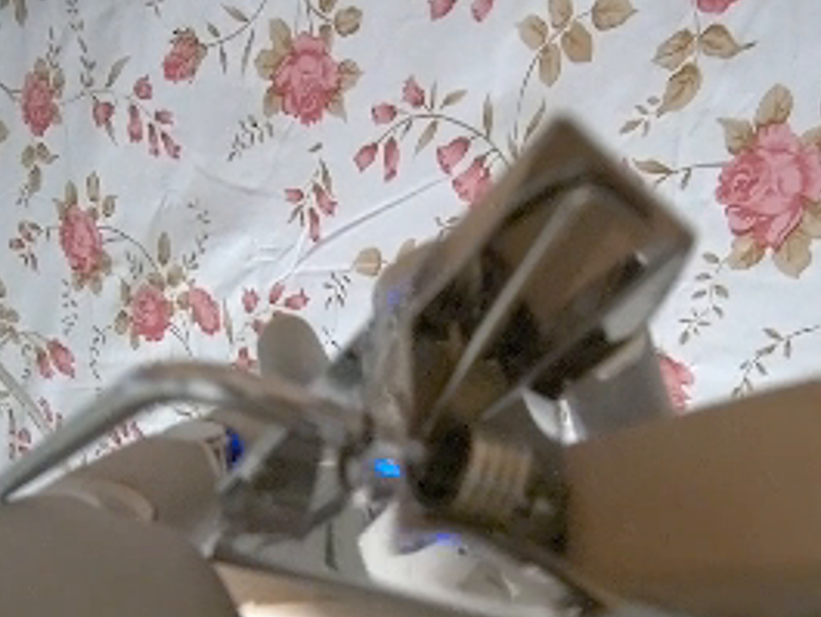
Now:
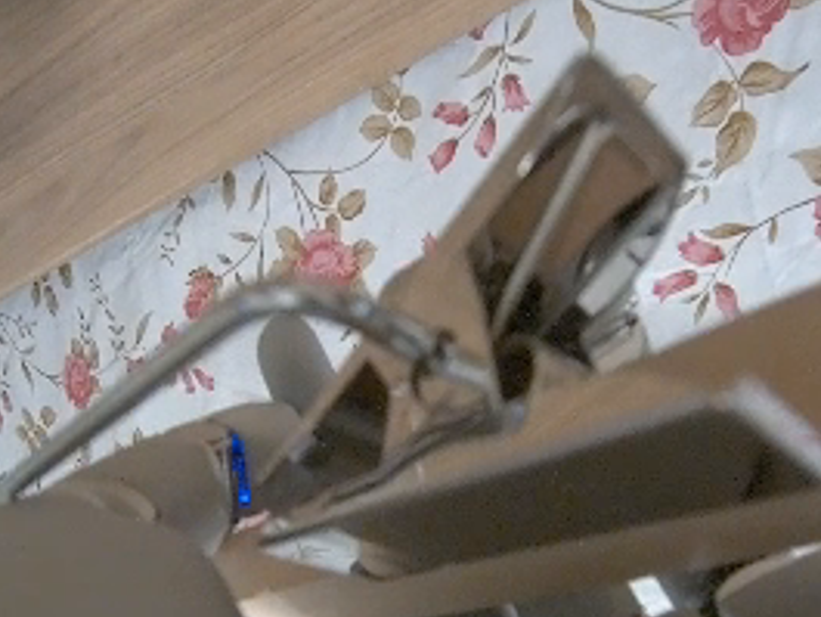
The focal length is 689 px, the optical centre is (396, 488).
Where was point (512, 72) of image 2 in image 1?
out of view
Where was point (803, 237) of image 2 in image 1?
[705, 193]
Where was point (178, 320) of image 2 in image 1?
[152, 79]
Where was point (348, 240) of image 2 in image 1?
[337, 55]
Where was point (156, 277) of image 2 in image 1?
[139, 23]
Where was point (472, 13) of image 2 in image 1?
out of view
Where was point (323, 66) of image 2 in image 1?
out of view
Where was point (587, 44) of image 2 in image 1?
out of view
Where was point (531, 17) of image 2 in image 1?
out of view
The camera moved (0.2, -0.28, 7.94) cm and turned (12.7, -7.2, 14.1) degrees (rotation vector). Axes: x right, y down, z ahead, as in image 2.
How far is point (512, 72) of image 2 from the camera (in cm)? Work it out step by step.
Same point in image 1: out of view, so can't triangulate
Depth by eye ~ 41.1 cm
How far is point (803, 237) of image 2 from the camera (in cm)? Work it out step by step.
Same point in image 1: (705, 193)
Lens distortion: small, but non-square pixels can throw off triangulation
Depth by eye ~ 34.8 cm
